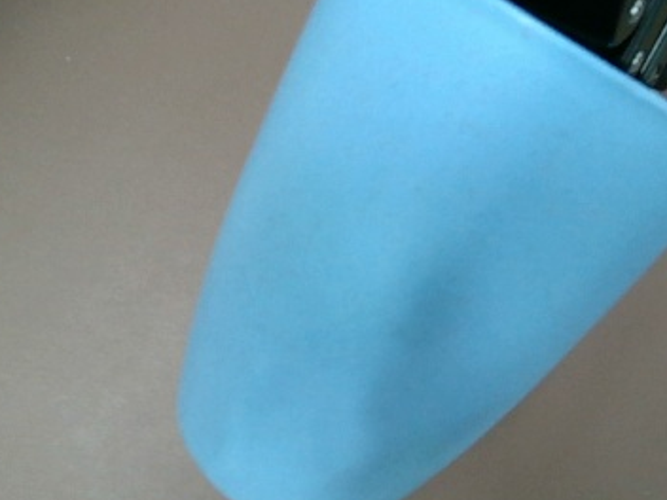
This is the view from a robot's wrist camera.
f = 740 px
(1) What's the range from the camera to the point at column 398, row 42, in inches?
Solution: I'd estimate 7.3 in.
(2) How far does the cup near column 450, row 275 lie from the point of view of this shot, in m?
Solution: I'd say 0.202 m.
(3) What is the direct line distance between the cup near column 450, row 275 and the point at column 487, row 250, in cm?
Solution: Roughly 1.3 cm in a straight line.
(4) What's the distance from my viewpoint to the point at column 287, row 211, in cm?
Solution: 21.4 cm, roughly.
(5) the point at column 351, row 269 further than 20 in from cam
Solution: No.
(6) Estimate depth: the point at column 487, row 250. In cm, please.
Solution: Looks like 19.8 cm.
